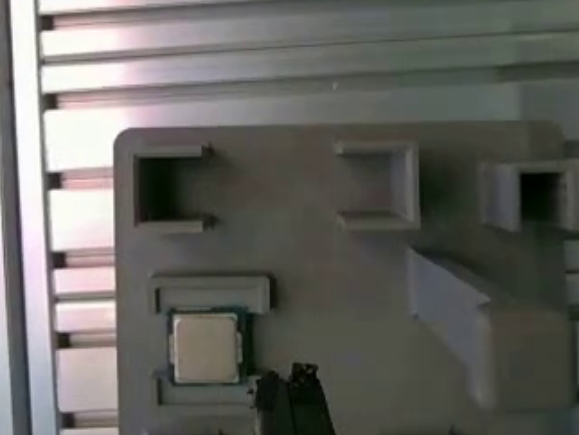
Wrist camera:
[request] What does the small square cpu measure across?
[reply] About 3.6 cm.
[request] Give me the depth of the small square cpu.
[reply] About 33.3 cm.
